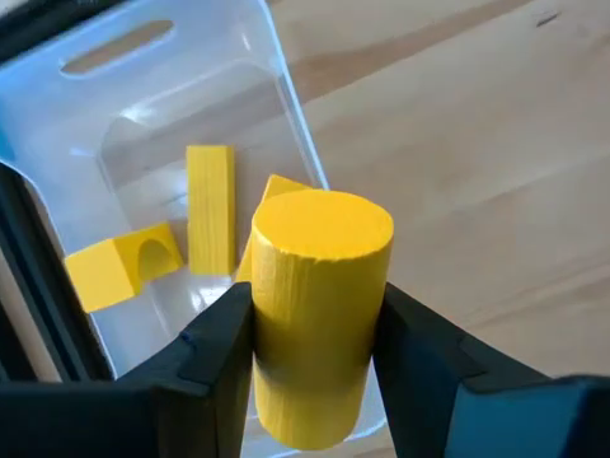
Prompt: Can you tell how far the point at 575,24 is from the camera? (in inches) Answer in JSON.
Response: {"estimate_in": 8.7}

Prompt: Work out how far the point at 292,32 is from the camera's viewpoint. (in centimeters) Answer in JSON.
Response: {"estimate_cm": 23.1}

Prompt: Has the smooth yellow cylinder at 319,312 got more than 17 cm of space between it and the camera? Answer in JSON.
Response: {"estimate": false}

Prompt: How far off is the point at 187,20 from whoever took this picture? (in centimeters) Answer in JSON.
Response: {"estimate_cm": 23.4}

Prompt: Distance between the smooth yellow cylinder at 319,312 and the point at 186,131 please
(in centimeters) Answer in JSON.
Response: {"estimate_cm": 19.3}

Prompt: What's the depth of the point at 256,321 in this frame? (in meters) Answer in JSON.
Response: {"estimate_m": 0.088}

